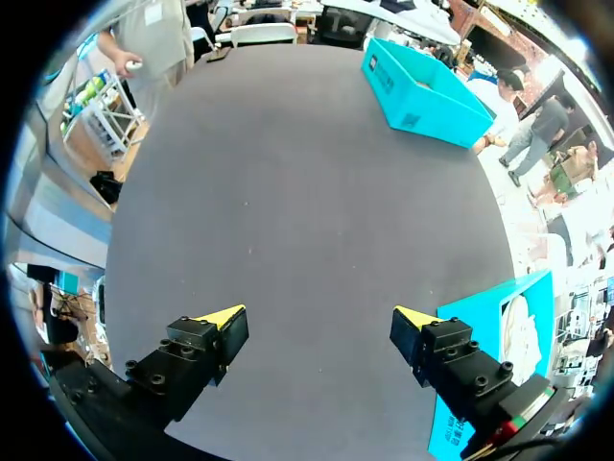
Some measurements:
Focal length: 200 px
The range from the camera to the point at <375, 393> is 24 cm.
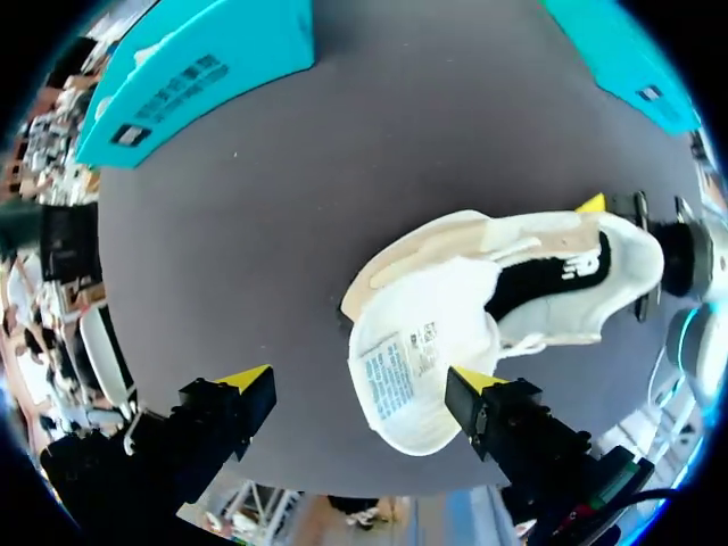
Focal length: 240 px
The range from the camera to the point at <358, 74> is 18 cm.
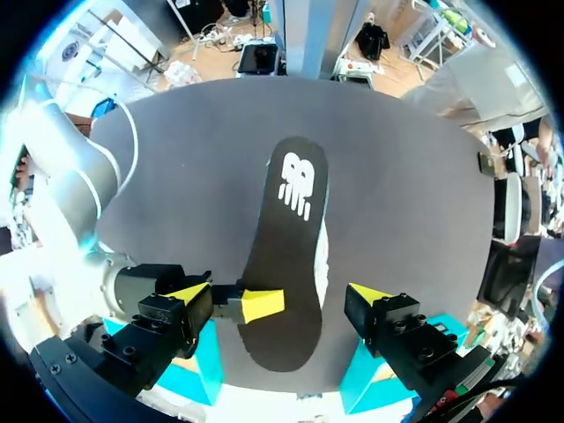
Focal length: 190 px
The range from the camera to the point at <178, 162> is 40 cm.
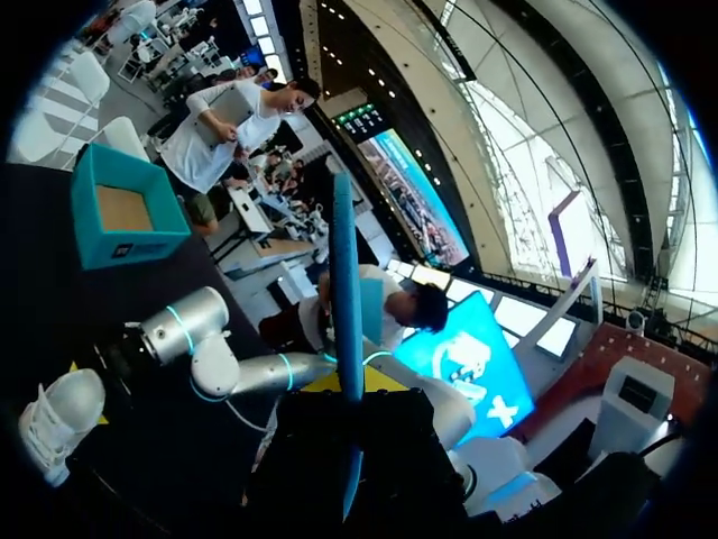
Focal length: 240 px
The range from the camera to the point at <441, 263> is 663 cm.
